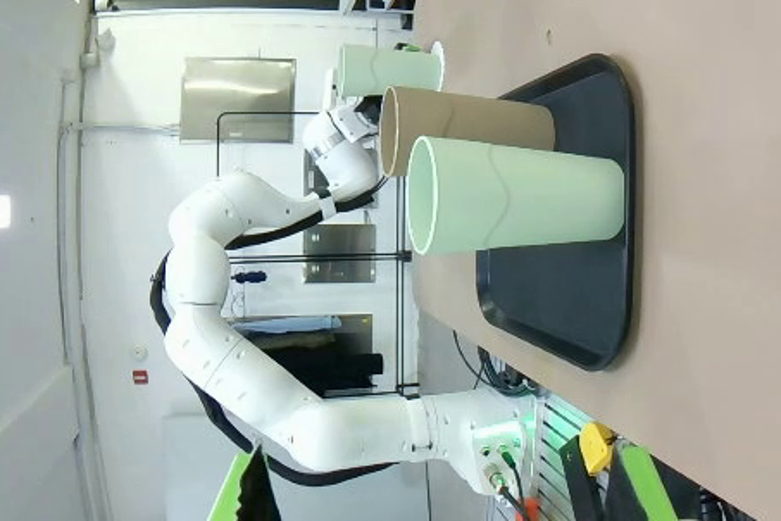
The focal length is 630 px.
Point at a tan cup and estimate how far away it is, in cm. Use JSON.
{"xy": [414, 112], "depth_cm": 53.8}
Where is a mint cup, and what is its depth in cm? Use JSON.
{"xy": [480, 195], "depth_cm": 42.4}
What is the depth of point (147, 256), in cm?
401.8
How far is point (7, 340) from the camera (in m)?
2.777
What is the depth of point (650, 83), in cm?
42.8
